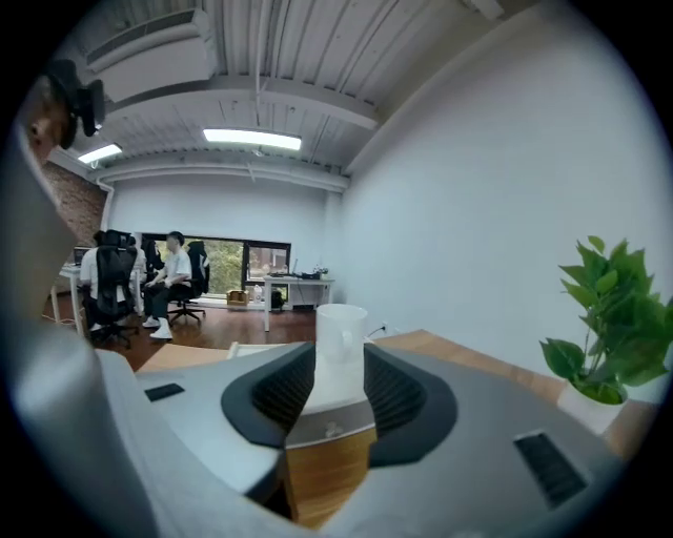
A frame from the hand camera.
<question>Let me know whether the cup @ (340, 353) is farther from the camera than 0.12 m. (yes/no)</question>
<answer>Yes.</answer>
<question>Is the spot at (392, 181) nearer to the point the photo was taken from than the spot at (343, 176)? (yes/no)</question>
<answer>Yes.</answer>
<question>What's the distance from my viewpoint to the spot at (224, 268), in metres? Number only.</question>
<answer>2.93</answer>
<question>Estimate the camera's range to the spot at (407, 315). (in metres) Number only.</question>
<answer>1.28</answer>
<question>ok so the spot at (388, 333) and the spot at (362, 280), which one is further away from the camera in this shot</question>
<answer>spot at (362, 280)</answer>
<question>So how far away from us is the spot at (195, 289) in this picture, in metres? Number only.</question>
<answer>1.87</answer>
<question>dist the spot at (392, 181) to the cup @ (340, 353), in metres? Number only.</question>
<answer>1.79</answer>
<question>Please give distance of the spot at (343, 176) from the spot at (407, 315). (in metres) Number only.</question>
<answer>2.72</answer>
